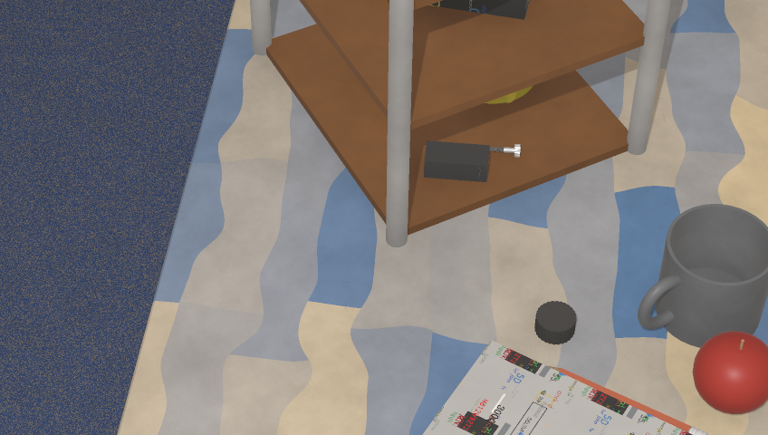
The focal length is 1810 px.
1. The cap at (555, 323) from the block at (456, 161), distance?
approximately 19 cm
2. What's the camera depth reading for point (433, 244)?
approximately 160 cm
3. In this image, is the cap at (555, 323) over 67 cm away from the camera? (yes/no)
yes
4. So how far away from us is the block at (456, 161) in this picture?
approximately 163 cm
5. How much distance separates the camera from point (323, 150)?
approximately 168 cm
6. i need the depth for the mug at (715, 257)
approximately 157 cm
